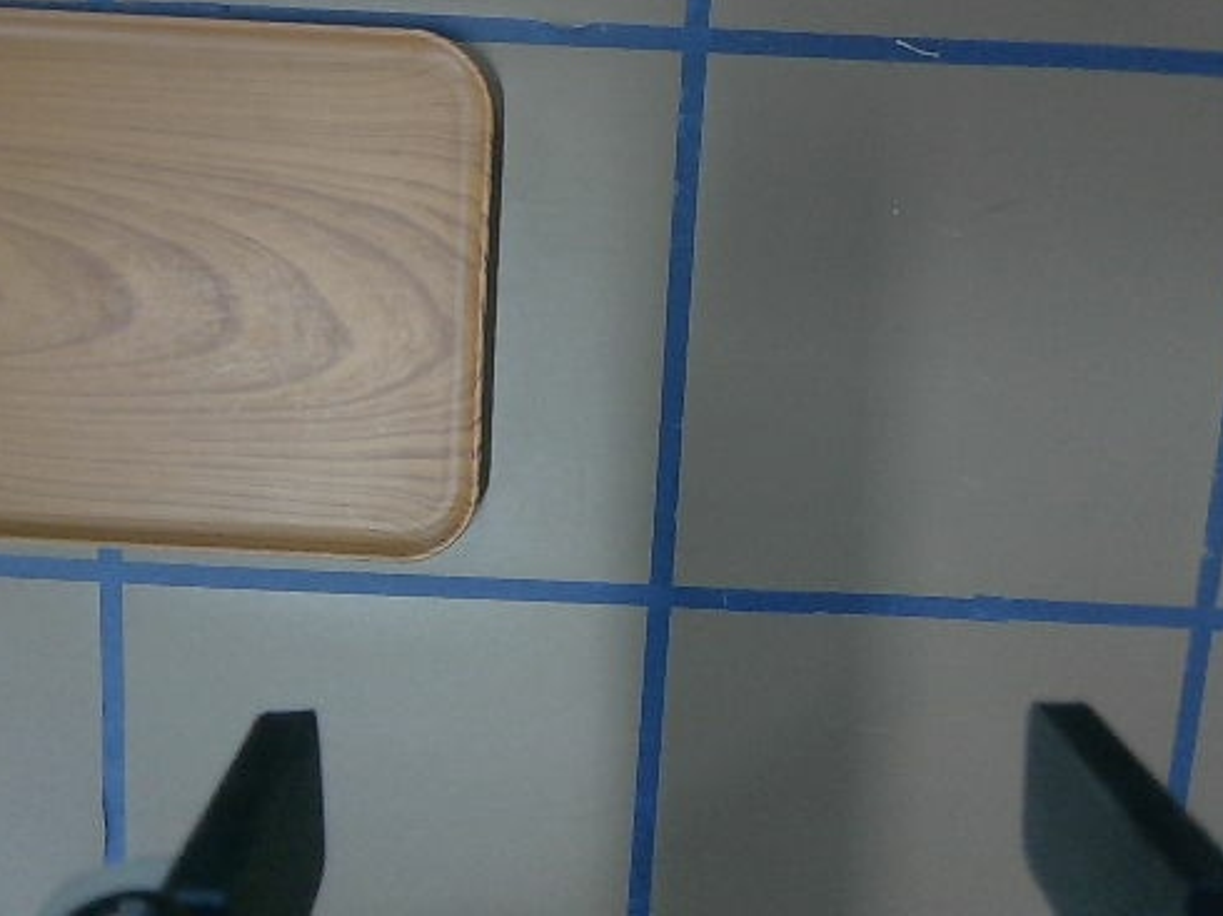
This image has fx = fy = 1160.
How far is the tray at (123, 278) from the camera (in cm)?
49.8
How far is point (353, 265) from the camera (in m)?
0.490
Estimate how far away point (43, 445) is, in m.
0.503
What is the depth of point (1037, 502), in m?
0.508
